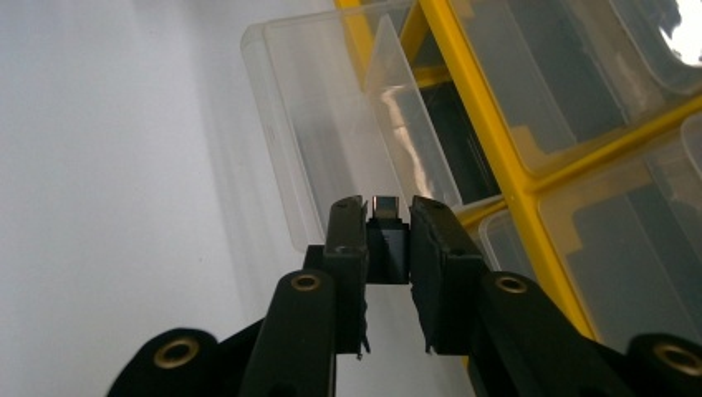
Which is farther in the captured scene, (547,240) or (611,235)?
(547,240)

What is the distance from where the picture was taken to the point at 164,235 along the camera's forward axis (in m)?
0.24

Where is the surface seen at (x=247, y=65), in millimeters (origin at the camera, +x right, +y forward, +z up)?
(-51, 178, 66)

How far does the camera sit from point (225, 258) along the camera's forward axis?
24.4 centimetres

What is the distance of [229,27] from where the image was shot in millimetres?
296

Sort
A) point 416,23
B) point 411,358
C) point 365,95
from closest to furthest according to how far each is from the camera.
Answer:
1. point 416,23
2. point 411,358
3. point 365,95

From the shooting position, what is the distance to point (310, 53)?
213 millimetres

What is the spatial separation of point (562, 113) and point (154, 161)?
25.1 centimetres

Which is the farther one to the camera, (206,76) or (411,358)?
(206,76)

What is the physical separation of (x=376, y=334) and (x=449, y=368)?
55 mm

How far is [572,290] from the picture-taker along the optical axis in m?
0.14

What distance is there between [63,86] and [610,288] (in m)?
0.35

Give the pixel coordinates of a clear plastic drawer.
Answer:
(331, 124)

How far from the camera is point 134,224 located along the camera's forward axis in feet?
0.80

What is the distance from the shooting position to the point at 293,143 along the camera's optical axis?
163 mm

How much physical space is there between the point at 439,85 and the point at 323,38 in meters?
0.12

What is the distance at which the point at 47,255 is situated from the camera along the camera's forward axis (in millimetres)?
229

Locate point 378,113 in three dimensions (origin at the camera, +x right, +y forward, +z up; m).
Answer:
(0.021, 0.271, 0.064)
